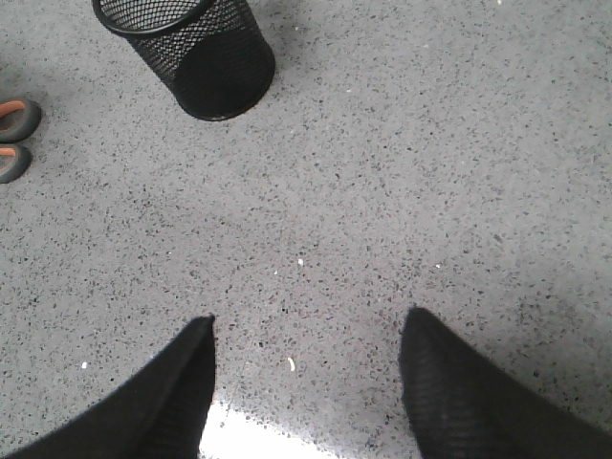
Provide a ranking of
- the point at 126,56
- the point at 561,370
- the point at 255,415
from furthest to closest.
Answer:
the point at 126,56 → the point at 255,415 → the point at 561,370

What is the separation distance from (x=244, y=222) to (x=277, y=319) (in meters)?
0.07

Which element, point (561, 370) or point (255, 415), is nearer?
point (561, 370)

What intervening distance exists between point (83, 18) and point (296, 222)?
295 mm

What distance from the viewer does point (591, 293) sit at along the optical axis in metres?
0.25

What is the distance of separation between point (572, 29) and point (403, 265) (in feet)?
0.64

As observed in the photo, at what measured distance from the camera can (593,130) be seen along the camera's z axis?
28.4 centimetres

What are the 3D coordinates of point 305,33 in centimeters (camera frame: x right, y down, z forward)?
(-0.3, -14.3, 36.3)

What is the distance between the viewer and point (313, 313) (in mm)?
284

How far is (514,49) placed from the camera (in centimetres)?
31.6

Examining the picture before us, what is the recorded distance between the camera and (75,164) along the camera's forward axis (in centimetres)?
36.9

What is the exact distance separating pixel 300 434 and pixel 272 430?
0.055 feet

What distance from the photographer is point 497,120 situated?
0.987 feet

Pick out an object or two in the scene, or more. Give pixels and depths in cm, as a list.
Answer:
- scissor handles (13, 140): 39.0 cm
- bucket (191, 52): 28.9 cm

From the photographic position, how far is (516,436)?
0.208ft

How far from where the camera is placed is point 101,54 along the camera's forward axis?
40.6 cm

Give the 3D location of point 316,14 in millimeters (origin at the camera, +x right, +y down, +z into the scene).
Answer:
(5, -160, 368)

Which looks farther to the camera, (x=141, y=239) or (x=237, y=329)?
(x=141, y=239)
